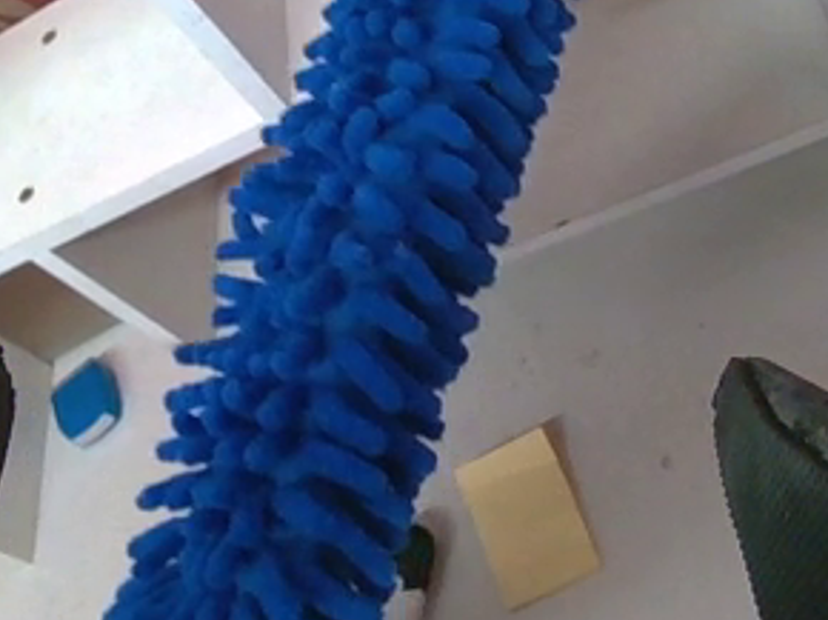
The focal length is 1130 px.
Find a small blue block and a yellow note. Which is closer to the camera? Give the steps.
Small blue block: pixel (87, 404), depth: about 74.9 cm
Yellow note: pixel (532, 530), depth: about 54.8 cm
Compare the depths: 54.8 < 74.9
Closer: yellow note
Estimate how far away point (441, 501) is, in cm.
58.9
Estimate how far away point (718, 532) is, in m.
0.51
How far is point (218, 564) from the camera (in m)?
0.25
